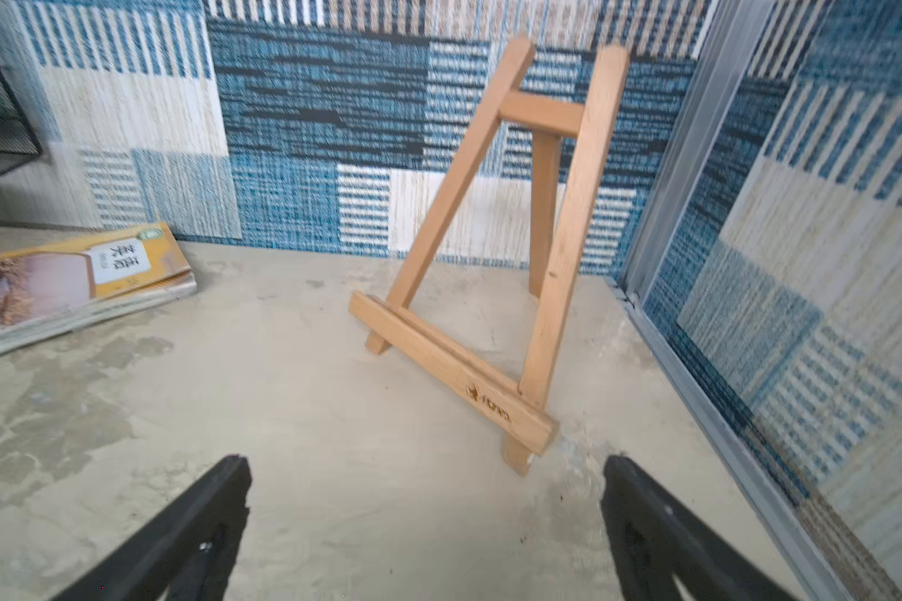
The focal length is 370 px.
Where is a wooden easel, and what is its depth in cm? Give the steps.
Position in the image: (510, 402)
Edges: (449, 387), (517, 37)
Apparent size = √((517 - 449)² + (387 - 37)²) = 357 px
Physical size ≈ 24.7 cm
Depth = focal length × physical size / apparent size = 370 × 24.7 / 357 = 25.6 cm
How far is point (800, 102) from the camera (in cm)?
32.2
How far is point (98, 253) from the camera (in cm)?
43.8
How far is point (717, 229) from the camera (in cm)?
40.5
